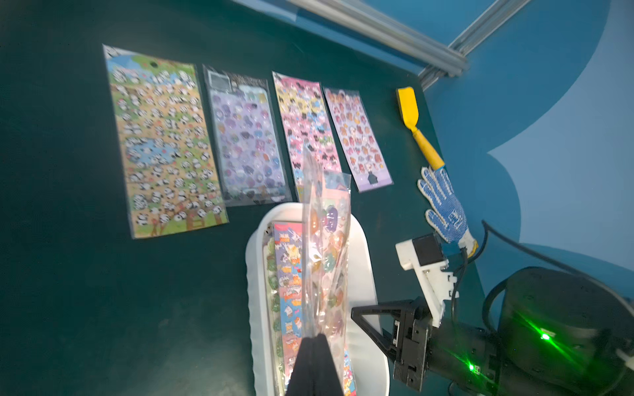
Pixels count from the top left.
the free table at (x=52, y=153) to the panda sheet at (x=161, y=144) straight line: 9 cm
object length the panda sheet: 22 cm
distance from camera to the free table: 22 cm
